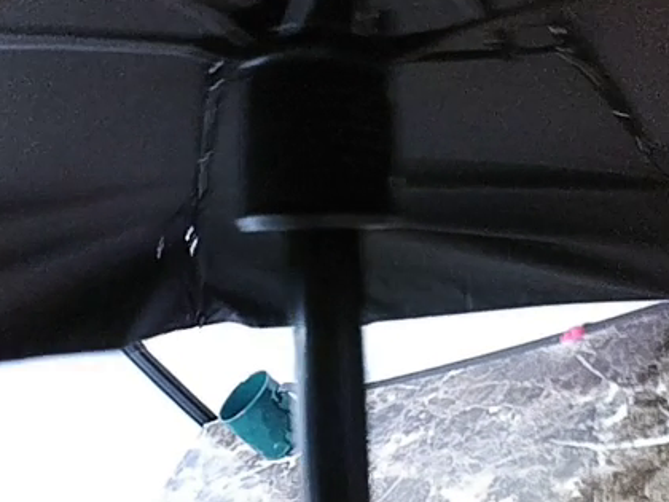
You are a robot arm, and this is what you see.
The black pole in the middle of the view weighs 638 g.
**Report the depth value at the point at (x=32, y=380). Measure in millimetres. Roughly is fine. Write numbers in words.**
seven hundred ninety-one millimetres

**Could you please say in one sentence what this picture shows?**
The picture shows the underside of what appears to be an open black umbrella, with a teal cup-like container and a grey marbled surface below it.

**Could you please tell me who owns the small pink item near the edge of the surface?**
I'm sorry, but the photo doesn't show who owns the small pink item.

**Is distance camera to the point at (x=45, y=429) smaller than 600 millimetres? (yes/no)**
no

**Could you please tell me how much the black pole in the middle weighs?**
The black pole in the middle weighs 638 g.

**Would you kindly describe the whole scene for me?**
The underside of what looks like an open black umbrella fills the upper part of the view, with its dark shaft running down the middle. Below it, a teal cup-like container is tilted beside the shaft, near a grey surface with a marbled pattern. A small pink item is visible towards the right, and the background is bright white.

**Give me the range from the camera to the thin black shaft near (x=327, y=397). Measure in millimetres. Roughly is fine. Write numbers in words.**
seventy millimetres

**Which is the closer of the two, the point at (x=117, y=439) or the point at (x=634, y=308)?**
the point at (x=634, y=308)

